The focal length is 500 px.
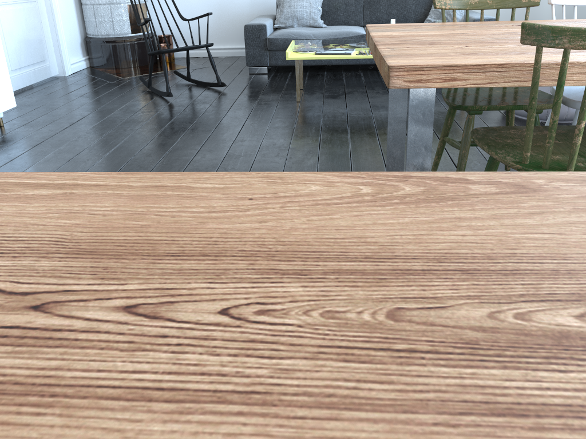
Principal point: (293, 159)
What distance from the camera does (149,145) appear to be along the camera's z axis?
3.01 m

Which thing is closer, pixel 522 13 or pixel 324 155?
pixel 324 155

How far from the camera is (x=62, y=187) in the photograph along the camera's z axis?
0.20 meters

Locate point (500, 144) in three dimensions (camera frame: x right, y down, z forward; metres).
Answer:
(0.63, -0.05, 1.52)

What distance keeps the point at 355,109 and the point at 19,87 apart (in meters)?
3.08

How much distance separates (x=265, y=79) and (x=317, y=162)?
221cm

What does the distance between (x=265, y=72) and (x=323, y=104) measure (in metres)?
1.28

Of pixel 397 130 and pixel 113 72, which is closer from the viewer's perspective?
pixel 397 130

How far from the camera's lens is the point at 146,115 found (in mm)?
3670

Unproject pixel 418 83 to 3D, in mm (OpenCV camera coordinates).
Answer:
(327, -198, 1312)

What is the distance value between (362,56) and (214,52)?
2863 mm

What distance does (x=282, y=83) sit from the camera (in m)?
4.53

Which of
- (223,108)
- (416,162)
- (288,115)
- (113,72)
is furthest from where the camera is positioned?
(113,72)

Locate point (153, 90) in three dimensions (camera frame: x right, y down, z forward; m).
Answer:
(-1.21, -0.60, 4.36)

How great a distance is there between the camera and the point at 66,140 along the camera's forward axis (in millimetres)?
3170

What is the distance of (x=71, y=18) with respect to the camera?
536 cm

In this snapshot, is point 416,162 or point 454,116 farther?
point 454,116

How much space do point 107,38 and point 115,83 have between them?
92cm

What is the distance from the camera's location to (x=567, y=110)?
3.11 meters

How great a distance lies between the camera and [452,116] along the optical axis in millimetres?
2296

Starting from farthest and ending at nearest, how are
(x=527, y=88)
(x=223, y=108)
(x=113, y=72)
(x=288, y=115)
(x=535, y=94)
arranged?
(x=113, y=72)
(x=223, y=108)
(x=288, y=115)
(x=527, y=88)
(x=535, y=94)

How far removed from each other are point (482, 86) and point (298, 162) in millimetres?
1456

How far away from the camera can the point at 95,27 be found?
214 inches
